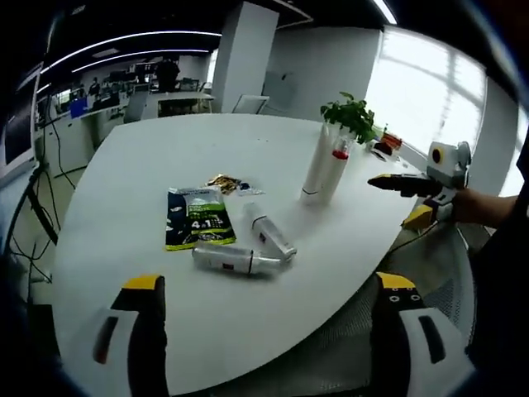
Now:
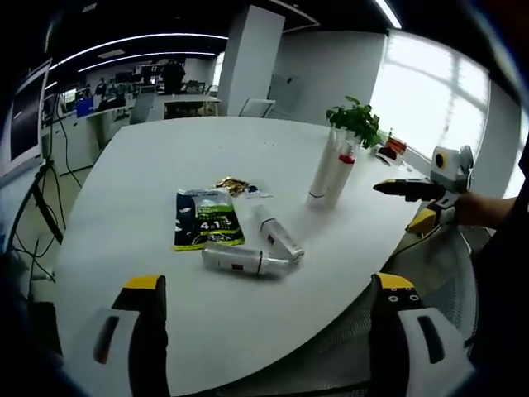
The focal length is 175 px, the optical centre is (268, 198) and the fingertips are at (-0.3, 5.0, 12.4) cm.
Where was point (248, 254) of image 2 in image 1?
[238, 254]
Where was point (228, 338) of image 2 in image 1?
[221, 338]
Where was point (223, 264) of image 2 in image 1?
[214, 263]
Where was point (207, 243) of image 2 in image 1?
[197, 242]
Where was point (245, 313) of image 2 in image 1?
[237, 313]
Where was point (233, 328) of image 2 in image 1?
[226, 328]
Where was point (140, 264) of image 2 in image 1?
[136, 265]
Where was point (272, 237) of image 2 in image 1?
[264, 236]
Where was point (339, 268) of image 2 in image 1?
[333, 266]
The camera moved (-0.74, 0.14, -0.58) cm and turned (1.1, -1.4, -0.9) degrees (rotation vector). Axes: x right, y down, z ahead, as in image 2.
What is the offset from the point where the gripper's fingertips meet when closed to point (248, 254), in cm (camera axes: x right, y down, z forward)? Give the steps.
In image 1: (238, 254)
Lens distortion: small
Without the rotation = (238, 254) rotated by (-1.1, 1.4, 0.9) degrees = (241, 257)
Parallax in x = 241 - 248 = -7 px, too small to triangulate
Estimated depth ≈ 23.3 cm
Right of the camera ≈ -2.8 cm
Down from the camera ≈ 7.8 cm
Offset = (right, down, depth) - fingertips = (-2.8, 7.8, 23.3) - (-0.3, 5.0, 12.4) = (-2.5, 2.8, 10.9) cm
Between the fingers? no
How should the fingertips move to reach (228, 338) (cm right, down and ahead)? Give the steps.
In image 1: (221, 338)
Lens distortion: too large to triangulate
Estimated depth ≈ 15.5 cm
Right of the camera ≈ -4.8 cm
Down from the camera ≈ 16.8 cm
Offset = (right, down, depth) - fingertips = (-4.8, 16.8, 15.5) - (-0.3, 5.0, 12.4) = (-4.5, 11.8, 3.1) cm
Between the fingers? no
